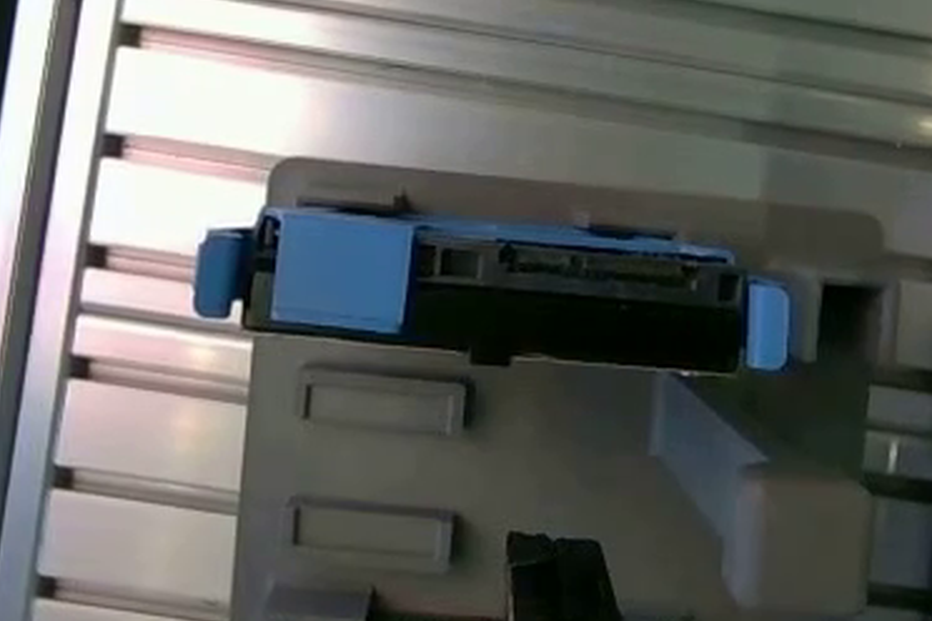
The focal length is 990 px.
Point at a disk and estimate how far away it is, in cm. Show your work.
Position in the image: (497, 289)
Edge pixels: (199, 261), (768, 317)
Size in pixels = √((768 − 199)² + (317 − 261)²) = 572 px
Physical size ≈ 11.0 cm
Depth = focal length × physical size / size in pixels = 990 × 11.0 / 572 = 19.0 cm
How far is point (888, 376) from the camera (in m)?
0.36
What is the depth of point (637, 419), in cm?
34.7
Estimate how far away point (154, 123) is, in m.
0.35
